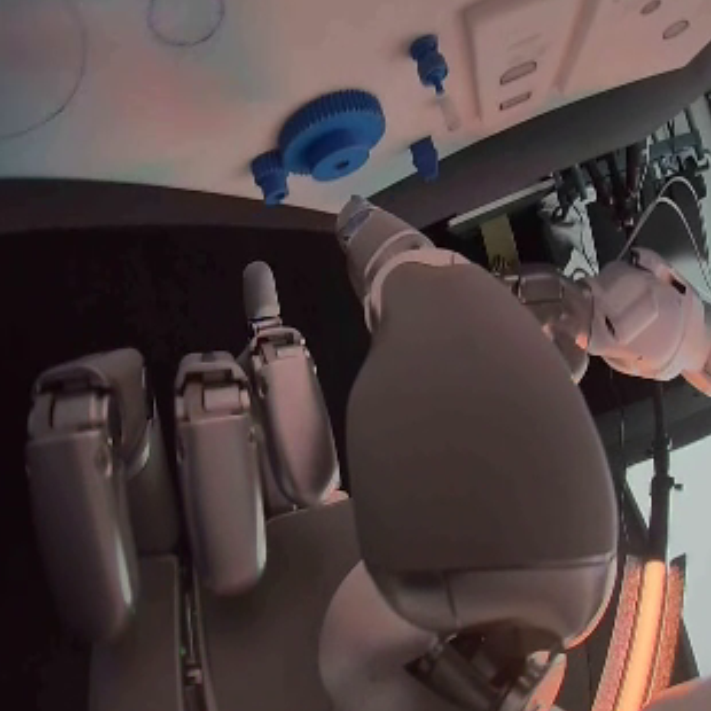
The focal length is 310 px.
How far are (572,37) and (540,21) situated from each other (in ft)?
0.124

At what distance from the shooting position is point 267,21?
76 mm

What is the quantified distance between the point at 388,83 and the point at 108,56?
126mm

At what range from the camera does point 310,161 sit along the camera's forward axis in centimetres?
15.1

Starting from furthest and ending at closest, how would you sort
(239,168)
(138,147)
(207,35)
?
1. (239,168)
2. (138,147)
3. (207,35)

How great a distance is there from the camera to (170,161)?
0.125 m

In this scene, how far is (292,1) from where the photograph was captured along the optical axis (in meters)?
0.071

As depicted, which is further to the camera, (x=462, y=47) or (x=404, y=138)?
(x=404, y=138)

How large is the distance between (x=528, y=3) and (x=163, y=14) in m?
0.135

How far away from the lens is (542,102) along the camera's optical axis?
17.7cm

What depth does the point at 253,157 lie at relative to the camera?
0.155 metres

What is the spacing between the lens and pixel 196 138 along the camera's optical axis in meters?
0.119

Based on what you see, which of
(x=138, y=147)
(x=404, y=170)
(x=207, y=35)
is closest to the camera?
(x=207, y=35)

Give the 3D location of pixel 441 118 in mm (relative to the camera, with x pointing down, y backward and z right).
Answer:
(-130, -185, 61)

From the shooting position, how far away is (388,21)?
0.092 m

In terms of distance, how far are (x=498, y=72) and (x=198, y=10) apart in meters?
0.149

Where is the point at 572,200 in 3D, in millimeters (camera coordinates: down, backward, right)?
(-524, -1099, 959)

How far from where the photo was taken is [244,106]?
0.112 m

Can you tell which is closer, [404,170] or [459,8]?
[459,8]

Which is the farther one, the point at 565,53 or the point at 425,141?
the point at 425,141

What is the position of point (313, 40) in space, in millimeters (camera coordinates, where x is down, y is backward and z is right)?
(-94, -91, -16)

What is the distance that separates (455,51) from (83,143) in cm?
17.1

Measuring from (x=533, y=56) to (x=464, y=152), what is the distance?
154 millimetres
